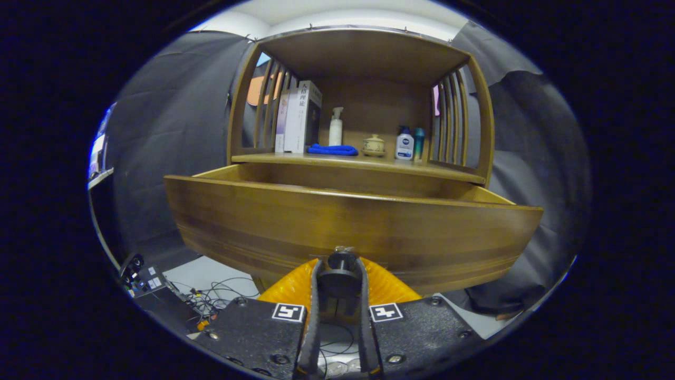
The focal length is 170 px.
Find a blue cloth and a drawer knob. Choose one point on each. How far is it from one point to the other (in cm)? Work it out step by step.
Blue cloth: at (331, 150), depth ≈ 47.2 cm
Drawer knob: at (337, 262), depth ≈ 12.0 cm
Difference in the image plane ≈ 20.1 cm
Depth difference = 47.2 − 12.0 = 35.2 cm
Total distance = √(difference in the image plane² + depth difference²) = √(20.1² + 35.2²) = 40.5 cm
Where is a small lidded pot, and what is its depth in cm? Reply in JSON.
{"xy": [373, 143], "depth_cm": 51.7}
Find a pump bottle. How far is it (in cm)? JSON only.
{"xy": [336, 126], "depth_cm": 53.7}
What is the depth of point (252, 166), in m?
0.340
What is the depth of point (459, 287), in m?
0.151
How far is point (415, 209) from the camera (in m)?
0.125
